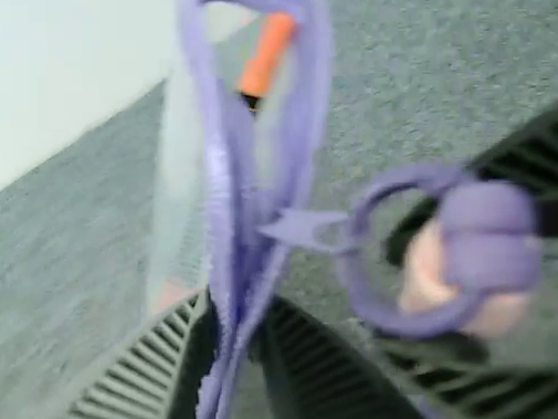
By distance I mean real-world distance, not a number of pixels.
[request] how far away is the spot at pixel (430,87) from the spot at pixel (473,8)
[reply] About 131mm.
[request] Is the spot at pixel (527,328) further back in the scene than the spot at pixel (328,136)? Yes or no?
[reply] No.
[request] What's the camera depth reading for the spot at pixel (473,8)?
[reply] About 495mm.
[request] For this image, determine the depth of the spot at pixel (170,136).
[reply] About 444mm.
